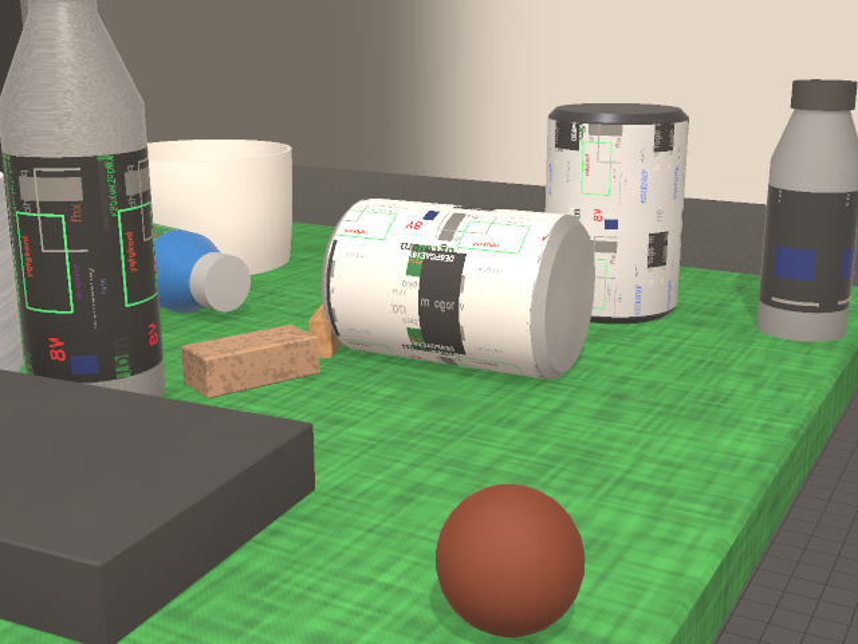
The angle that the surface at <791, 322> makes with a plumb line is 0 degrees.
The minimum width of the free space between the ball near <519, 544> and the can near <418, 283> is 15.6 centimetres.
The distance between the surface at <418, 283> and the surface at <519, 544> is 21.6 centimetres.
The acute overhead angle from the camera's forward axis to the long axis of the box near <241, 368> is 53 degrees.
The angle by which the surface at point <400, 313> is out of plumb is 9 degrees.
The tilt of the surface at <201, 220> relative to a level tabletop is 87 degrees.
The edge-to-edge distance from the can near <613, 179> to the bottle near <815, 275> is 4.3 centimetres.
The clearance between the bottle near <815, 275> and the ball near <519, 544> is 28.8 centimetres.
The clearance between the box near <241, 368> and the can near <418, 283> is 1.1 centimetres.
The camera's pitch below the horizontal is 16 degrees.
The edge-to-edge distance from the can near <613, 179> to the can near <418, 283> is 4.9 centimetres.
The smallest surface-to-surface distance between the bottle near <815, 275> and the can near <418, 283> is 10.2 centimetres.
